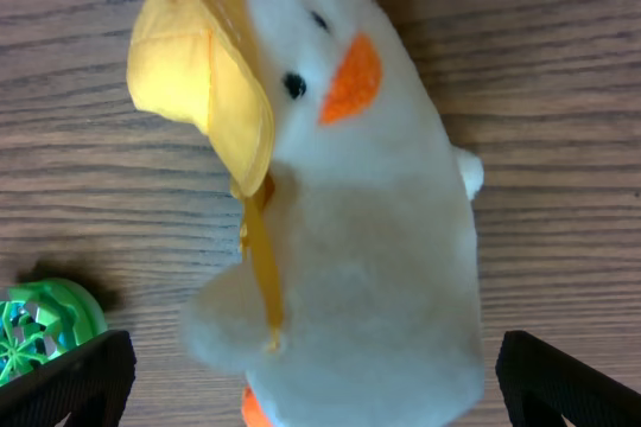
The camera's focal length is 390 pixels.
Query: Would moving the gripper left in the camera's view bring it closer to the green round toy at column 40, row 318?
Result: Yes.
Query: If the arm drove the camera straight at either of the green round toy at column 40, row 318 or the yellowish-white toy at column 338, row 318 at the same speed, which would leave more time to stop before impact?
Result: The green round toy.
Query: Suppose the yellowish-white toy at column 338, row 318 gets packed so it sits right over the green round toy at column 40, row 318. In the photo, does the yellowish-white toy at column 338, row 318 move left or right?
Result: Left.
